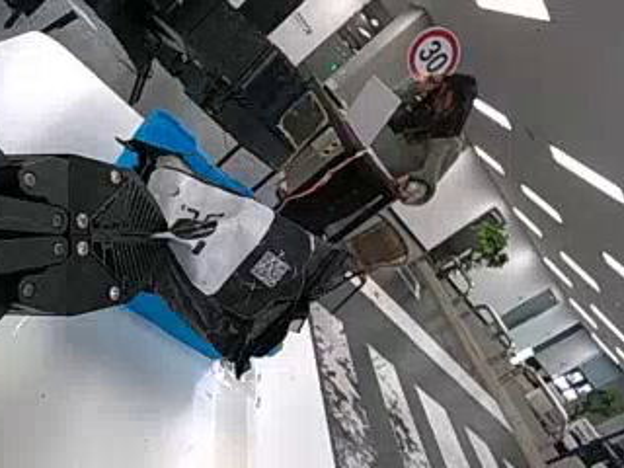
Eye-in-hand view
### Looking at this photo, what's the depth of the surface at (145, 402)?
Somewhere near 1.2 feet.

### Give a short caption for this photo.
A black gripper holds a packet near a blue object on a white surface in a tilted view of a large indoor room.

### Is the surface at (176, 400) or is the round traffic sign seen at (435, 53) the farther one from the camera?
The round traffic sign seen at (435, 53), I'd say.

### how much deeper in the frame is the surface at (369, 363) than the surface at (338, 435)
I'd say 3.0 feet.

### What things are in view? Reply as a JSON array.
["black gripper", "black and white packet", "blue object", "white surface", "chairs", "person", "round speed limit sign", "green plants", "ceiling lights", "striped floor"]

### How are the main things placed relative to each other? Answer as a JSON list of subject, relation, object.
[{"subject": "packet", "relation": "held in", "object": "gripper"}, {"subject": "blue object", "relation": "behind", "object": "packet"}, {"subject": "round sign", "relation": "next to", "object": "person"}]

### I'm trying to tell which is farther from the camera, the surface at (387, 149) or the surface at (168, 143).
The surface at (387, 149) is further.

